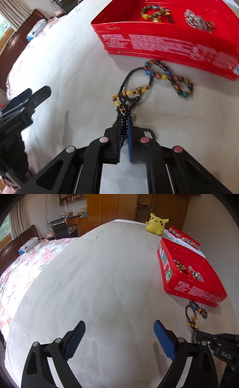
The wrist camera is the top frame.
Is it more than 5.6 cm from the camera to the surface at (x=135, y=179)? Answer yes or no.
Yes.
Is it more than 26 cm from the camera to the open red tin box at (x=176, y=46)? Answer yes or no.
No.
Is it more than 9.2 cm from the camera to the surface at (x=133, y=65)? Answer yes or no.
Yes.
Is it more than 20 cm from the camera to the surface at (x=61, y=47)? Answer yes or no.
Yes.
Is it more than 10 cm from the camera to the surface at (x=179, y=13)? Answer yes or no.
Yes.
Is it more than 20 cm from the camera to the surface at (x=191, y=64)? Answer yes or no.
No.
